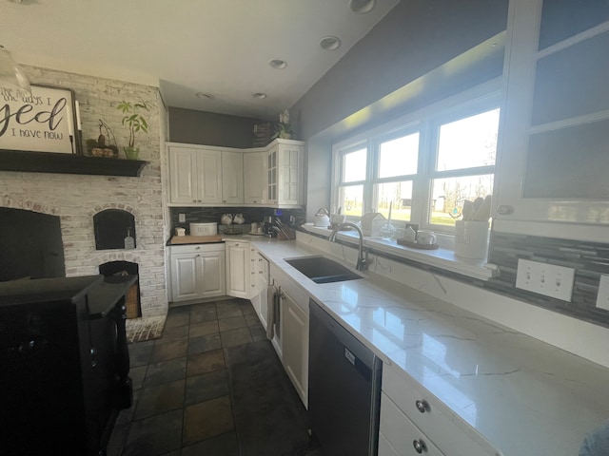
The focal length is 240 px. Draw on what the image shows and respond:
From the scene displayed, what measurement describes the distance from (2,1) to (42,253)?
2019mm

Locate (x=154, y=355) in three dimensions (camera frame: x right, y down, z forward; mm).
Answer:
(-1351, 1154, 2184)

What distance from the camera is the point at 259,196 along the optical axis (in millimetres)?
3551

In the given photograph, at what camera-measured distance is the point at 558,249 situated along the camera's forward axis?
0.85 meters

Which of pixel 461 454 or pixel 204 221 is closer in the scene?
pixel 461 454

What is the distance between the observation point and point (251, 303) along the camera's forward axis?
10.7 ft

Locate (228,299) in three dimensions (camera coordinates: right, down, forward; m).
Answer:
(-1.07, 1.02, 3.43)

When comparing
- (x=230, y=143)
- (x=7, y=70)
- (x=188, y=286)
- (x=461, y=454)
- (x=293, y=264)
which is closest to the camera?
(x=461, y=454)

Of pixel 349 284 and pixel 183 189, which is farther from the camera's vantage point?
pixel 183 189

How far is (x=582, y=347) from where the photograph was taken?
79cm

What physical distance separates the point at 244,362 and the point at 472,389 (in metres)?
1.89

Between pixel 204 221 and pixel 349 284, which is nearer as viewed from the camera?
pixel 349 284

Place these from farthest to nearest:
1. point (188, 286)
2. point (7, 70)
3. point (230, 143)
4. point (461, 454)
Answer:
point (230, 143) → point (188, 286) → point (7, 70) → point (461, 454)

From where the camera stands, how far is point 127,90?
102 inches

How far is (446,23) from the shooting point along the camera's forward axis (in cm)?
121

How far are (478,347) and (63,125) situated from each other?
3.64 metres

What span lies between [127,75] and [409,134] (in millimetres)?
2871

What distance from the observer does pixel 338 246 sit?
2201 mm

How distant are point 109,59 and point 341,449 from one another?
11.4 ft

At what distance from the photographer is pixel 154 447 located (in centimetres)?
138

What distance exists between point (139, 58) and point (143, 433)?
9.76ft

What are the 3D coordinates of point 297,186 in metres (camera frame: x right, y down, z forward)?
(-0.09, -0.52, 3.03)

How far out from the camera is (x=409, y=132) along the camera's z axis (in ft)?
6.16
